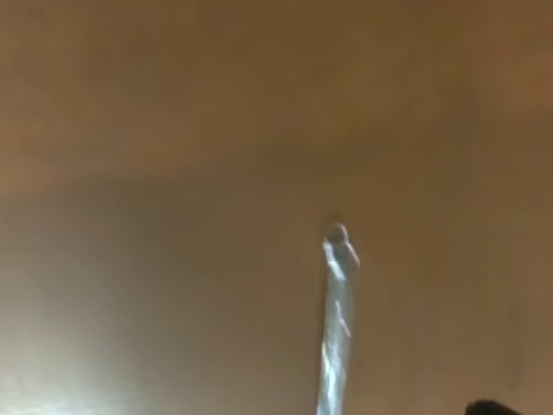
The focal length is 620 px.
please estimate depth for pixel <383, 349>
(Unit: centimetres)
41 cm
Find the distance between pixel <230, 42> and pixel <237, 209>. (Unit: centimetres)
10 cm
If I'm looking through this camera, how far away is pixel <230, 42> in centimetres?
38 cm
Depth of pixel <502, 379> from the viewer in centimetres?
42 cm
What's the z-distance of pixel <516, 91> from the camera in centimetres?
42 cm
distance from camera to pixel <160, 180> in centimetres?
37 cm
